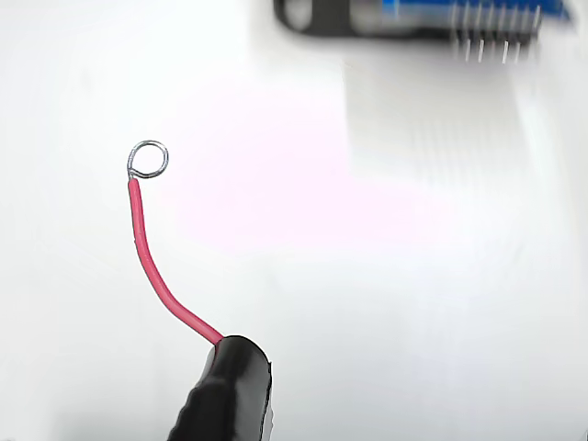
Give the depth of the spot at 470,158 relative to the camera.
(a) 19.1 inches
(b) 9.2 inches
b
Depth estimate for the spot at 489,174, please.
(a) 9.1 inches
(b) 16.5 inches
a
So how far away from us is the spot at 464,126 in this picture?
(a) 4.4 inches
(b) 9.5 inches
(c) 20.8 inches
b
Estimate the camera's range to the spot at 481,177.
(a) 33.0 inches
(b) 9.1 inches
(c) 17.3 inches
b
Is it more than 20 inches from the camera to the spot at 451,120?
(a) Yes
(b) No
b
In this photo, does the spot at 437,122 lie less than 7 inches from the point the shot was taken from?
(a) No
(b) Yes
a
